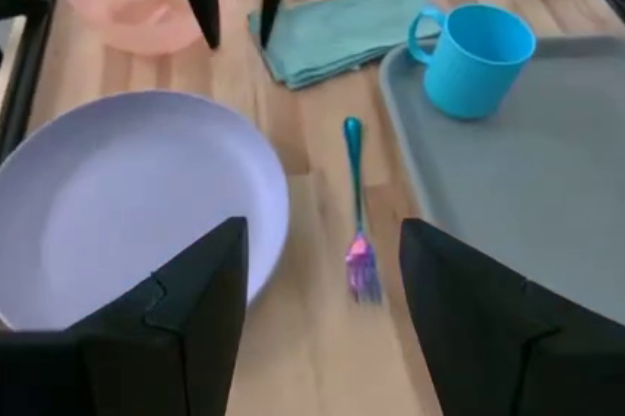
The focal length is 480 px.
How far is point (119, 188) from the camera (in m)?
0.44
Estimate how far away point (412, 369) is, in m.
0.36
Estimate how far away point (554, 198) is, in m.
0.45
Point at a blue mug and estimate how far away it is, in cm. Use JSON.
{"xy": [479, 63], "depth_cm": 43.3}
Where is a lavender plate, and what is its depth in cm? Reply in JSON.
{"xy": [150, 164], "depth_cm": 45.3}
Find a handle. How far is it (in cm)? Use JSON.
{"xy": [429, 12], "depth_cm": 48.6}
